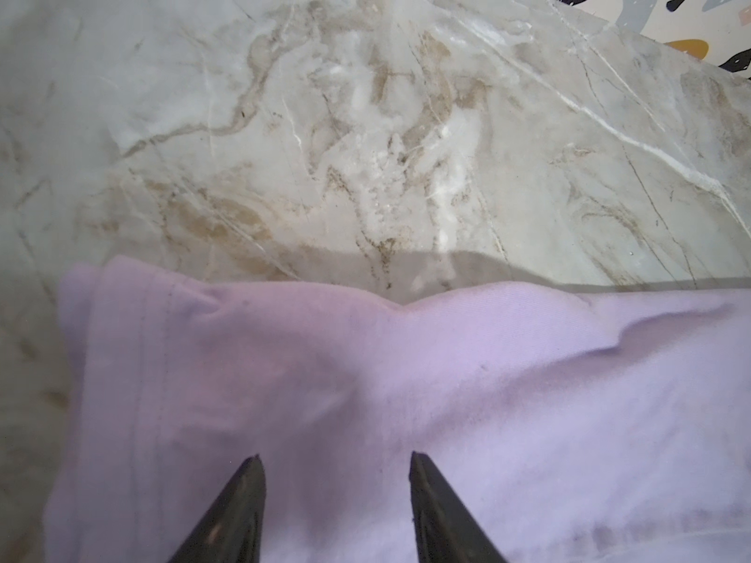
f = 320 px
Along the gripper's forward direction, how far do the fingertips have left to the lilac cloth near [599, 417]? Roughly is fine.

~4 centimetres

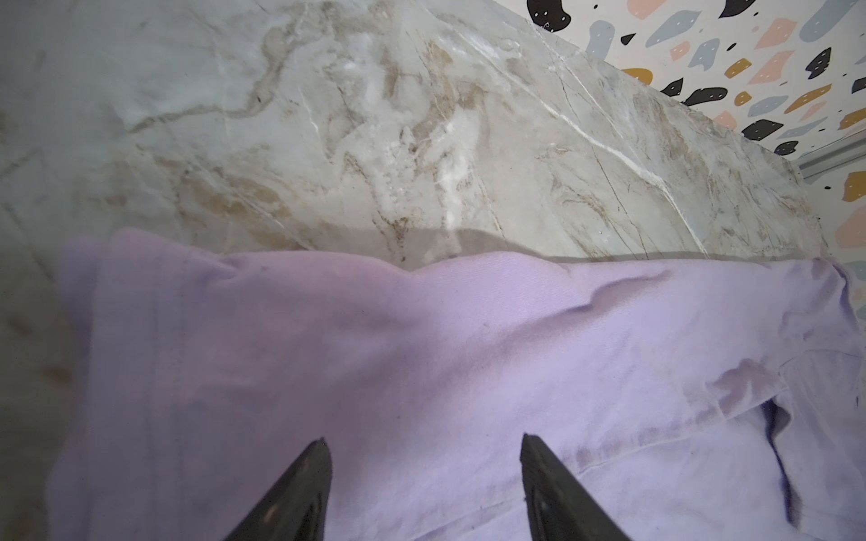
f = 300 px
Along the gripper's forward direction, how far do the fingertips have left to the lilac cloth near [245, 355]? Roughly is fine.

~3 centimetres

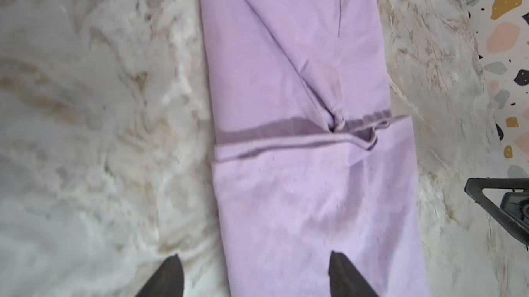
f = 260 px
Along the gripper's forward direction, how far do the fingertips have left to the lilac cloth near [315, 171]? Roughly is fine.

~13 centimetres

